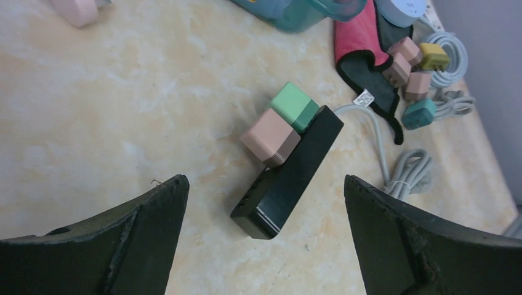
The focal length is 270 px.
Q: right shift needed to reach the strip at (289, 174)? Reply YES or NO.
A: YES
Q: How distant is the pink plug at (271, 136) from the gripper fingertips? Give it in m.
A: Around 0.101 m to the pink plug at (271, 136).
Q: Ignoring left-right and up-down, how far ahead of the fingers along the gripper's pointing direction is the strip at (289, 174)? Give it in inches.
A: Roughly 2.2 in ahead of the tips.
